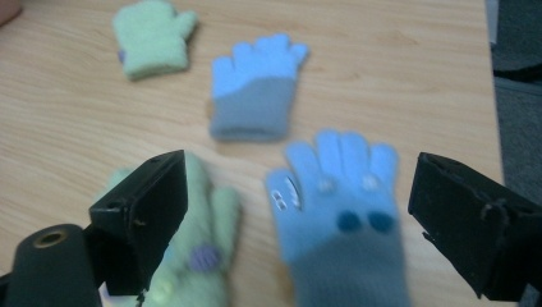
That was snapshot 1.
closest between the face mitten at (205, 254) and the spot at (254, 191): the face mitten at (205, 254)
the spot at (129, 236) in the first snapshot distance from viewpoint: 0.062 meters
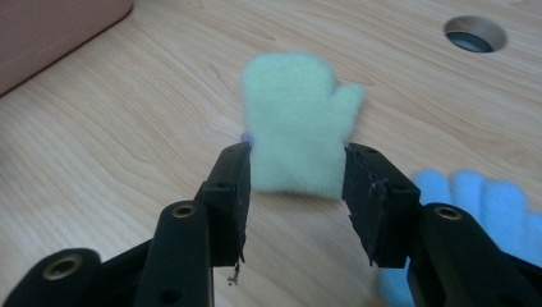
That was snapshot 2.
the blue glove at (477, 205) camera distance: 0.157 meters
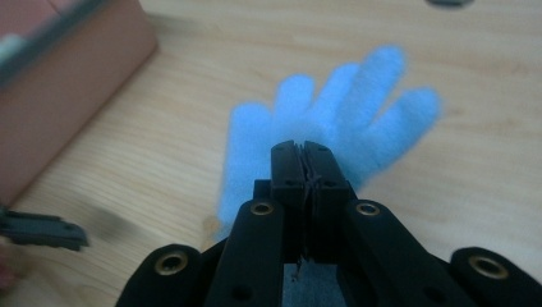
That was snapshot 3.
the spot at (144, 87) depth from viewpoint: 0.291 meters
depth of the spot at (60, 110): 0.242 meters
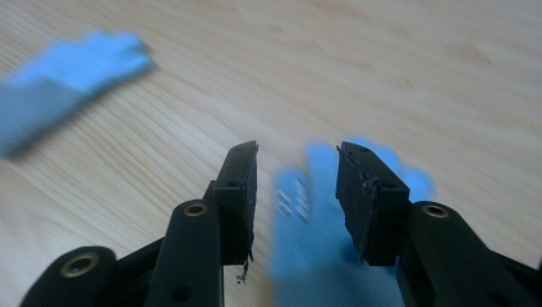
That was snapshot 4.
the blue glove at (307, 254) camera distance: 0.136 meters
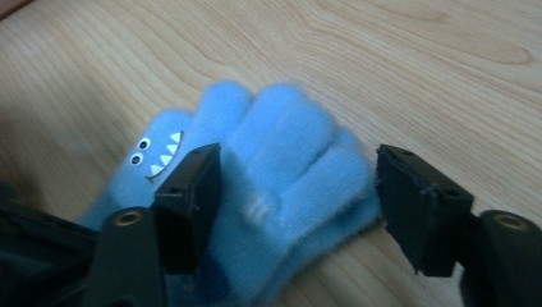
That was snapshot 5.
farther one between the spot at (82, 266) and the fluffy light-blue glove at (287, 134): the fluffy light-blue glove at (287, 134)
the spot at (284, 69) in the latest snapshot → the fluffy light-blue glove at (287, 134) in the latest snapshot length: 0.053 meters
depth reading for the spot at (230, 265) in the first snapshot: 0.163 meters
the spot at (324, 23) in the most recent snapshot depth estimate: 0.150 meters
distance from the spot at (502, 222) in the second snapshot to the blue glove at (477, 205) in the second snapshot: 0.013 meters
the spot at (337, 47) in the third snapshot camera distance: 0.280 meters
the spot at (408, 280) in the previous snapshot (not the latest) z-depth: 0.064 meters
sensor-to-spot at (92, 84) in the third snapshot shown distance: 0.262 meters
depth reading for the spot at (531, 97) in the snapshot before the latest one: 0.206 meters
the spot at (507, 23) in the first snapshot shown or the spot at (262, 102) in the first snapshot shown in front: the spot at (262, 102) in the first snapshot shown
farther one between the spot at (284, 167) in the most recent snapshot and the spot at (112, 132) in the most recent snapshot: the spot at (112, 132) in the most recent snapshot
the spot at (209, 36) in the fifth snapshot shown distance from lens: 0.157 meters
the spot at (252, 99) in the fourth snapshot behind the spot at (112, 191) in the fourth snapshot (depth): 0.038 meters
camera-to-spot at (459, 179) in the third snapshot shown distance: 0.187 meters
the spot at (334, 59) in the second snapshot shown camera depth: 0.236 meters
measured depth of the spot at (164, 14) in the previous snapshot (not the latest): 0.261 meters
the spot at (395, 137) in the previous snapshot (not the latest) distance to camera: 0.186 meters
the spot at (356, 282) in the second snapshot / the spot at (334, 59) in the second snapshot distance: 0.173 meters
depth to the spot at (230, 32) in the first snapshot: 0.301 meters
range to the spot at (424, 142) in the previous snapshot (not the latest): 0.184 meters
